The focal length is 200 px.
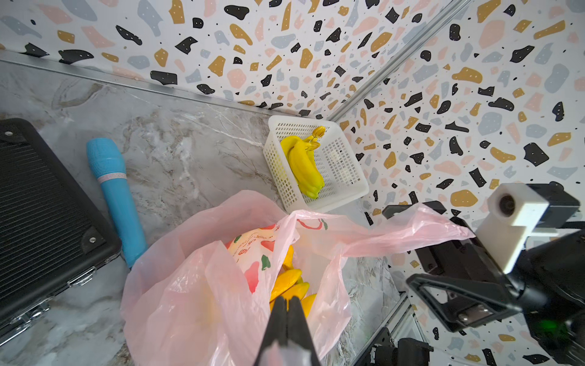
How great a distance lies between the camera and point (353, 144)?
89.0 cm

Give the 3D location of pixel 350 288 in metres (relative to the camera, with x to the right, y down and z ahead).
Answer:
(0.182, 0.273, 0.610)

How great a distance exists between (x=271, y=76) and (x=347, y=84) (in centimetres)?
31.7

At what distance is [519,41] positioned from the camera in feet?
1.768

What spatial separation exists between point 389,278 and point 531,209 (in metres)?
0.661

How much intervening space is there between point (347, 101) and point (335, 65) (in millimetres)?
225

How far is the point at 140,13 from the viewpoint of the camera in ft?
1.197

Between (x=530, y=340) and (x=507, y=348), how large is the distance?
6.4cm

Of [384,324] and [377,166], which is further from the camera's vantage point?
[377,166]

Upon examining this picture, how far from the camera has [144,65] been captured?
1.453 ft

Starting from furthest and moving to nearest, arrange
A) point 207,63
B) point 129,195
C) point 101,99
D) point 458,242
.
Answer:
point 207,63
point 101,99
point 129,195
point 458,242

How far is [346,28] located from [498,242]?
0.574 metres

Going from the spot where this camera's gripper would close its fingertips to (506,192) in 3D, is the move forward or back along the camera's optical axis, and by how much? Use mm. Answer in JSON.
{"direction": "forward", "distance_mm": 105}

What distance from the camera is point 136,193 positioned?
364mm

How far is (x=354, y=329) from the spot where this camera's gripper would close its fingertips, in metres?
0.584

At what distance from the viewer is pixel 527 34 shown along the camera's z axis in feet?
1.734

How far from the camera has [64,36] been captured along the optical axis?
1.154ft

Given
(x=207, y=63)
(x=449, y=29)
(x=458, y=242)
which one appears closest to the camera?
(x=458, y=242)

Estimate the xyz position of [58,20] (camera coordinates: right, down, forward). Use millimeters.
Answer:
(-373, -257, 332)

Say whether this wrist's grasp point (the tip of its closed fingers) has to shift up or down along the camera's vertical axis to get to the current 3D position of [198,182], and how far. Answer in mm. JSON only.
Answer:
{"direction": "up", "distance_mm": 67}

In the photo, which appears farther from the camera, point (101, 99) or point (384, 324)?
point (384, 324)

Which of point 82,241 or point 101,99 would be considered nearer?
point 82,241

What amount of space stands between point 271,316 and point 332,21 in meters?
0.639

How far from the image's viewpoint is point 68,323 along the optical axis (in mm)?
265

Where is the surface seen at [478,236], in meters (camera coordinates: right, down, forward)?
(0.221, 0.050, 0.238)

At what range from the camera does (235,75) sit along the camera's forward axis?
557 millimetres

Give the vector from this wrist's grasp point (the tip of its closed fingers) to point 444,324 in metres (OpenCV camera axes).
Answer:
(0.166, 0.084, 0.123)
